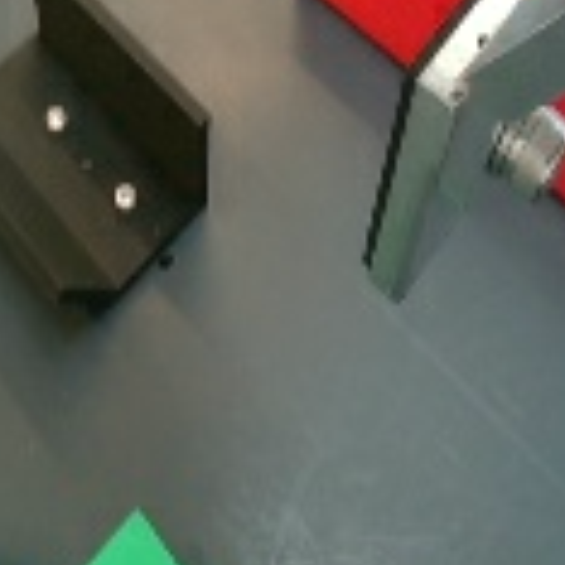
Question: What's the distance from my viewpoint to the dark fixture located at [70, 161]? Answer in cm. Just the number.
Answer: 35.1

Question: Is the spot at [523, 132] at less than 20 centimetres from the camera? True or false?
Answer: true

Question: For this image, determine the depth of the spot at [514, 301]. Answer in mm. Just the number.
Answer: 354

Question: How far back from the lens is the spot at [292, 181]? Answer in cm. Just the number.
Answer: 36.9

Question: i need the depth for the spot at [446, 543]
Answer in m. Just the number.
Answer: 0.306

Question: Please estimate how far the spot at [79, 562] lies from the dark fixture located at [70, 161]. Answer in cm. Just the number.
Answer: 14.3

